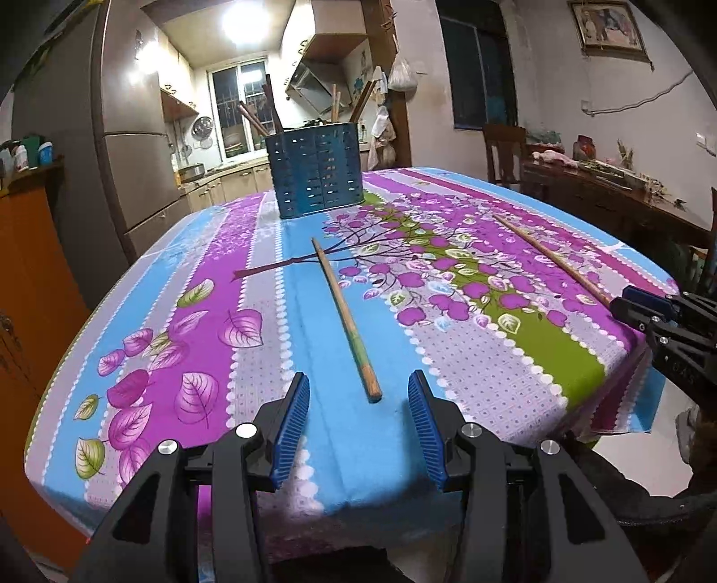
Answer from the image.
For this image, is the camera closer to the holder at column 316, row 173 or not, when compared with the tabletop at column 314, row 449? no
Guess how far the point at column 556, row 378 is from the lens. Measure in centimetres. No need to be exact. The camera is 13 cm from the point at column 556, row 378.
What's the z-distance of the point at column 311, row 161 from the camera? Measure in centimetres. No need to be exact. 38 cm or so.
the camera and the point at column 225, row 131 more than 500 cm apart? no
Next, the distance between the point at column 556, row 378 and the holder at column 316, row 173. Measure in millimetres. About 411 mm.
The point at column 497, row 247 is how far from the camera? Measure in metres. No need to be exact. Close to 0.27 m.
